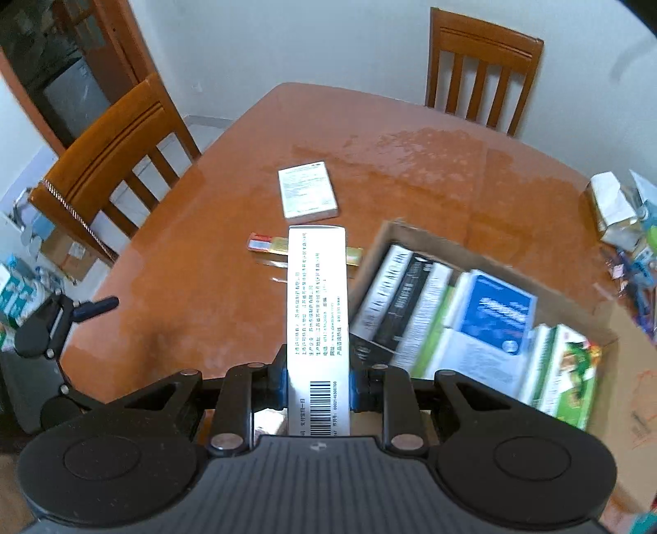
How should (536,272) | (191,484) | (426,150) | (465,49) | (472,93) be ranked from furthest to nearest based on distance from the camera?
(472,93), (465,49), (426,150), (536,272), (191,484)

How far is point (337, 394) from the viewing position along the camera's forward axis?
4.08 inches

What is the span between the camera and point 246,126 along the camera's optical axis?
542 mm

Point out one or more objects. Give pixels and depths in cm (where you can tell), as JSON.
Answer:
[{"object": "cardboard carton", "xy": [608, 370]}, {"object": "flat white box", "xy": [317, 312], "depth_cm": 10.7}]

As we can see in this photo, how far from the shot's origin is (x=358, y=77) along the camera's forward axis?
1.043 m

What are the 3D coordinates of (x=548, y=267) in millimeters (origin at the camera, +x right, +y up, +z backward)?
(336, 22, -353)

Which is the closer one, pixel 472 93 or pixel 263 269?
pixel 263 269

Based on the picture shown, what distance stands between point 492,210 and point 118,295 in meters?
0.587

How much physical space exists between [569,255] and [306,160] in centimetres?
45.7

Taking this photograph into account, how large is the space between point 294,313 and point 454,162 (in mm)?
471

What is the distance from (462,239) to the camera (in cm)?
38.6

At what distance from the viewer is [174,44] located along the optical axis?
3.952 feet

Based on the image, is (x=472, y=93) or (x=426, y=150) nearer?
(x=426, y=150)

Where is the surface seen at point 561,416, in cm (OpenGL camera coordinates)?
(23.1, -12.7, -20.0)

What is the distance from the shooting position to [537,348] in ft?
0.839

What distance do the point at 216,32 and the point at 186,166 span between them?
32.41 inches

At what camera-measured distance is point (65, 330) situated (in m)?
0.206

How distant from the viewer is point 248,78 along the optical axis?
1.290 m
